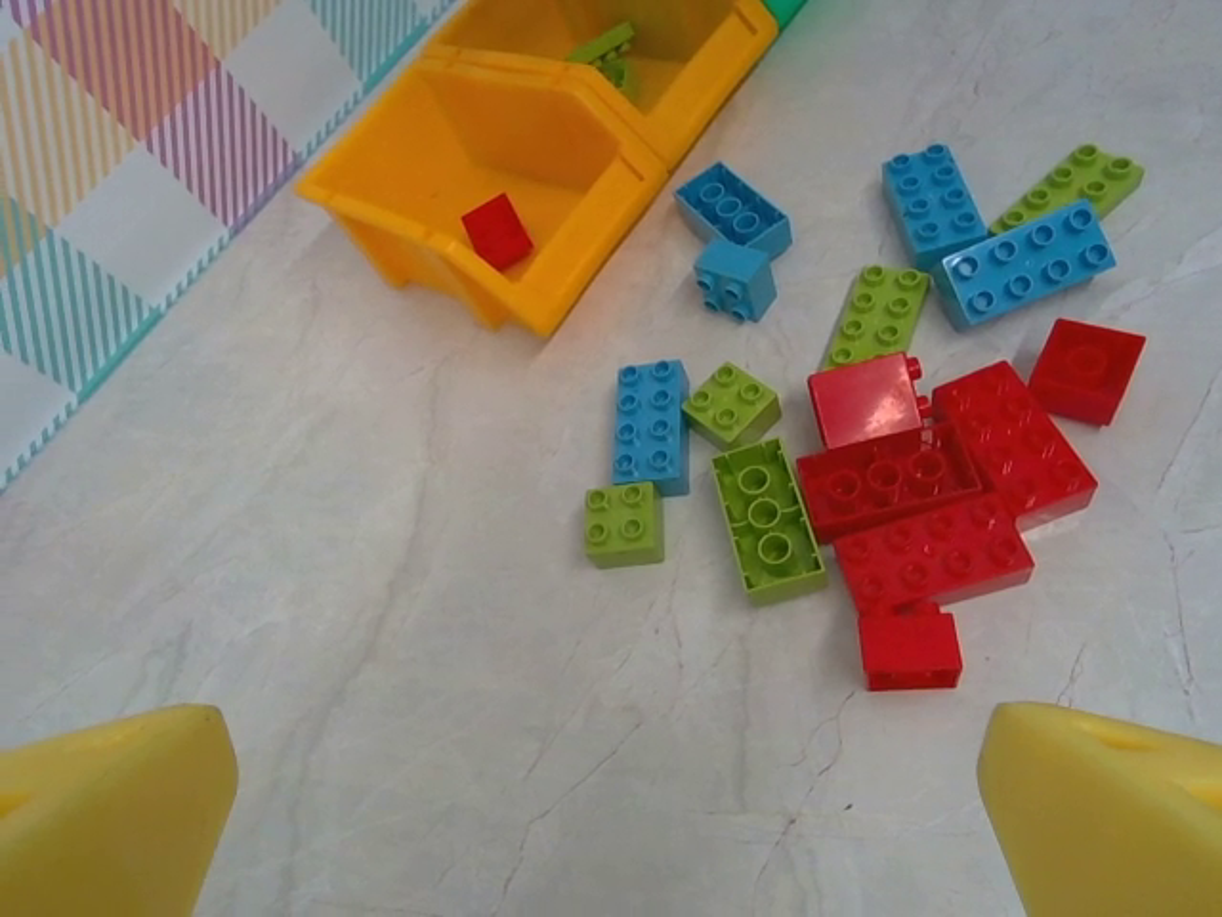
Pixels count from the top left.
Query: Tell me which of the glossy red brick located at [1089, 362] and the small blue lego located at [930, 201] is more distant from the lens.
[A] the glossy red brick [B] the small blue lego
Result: [B] the small blue lego
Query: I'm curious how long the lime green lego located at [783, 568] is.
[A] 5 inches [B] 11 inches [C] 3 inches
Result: [C] 3 inches
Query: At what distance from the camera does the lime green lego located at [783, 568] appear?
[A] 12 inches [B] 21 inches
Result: [A] 12 inches
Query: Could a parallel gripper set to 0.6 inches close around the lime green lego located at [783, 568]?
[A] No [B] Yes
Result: [A] No
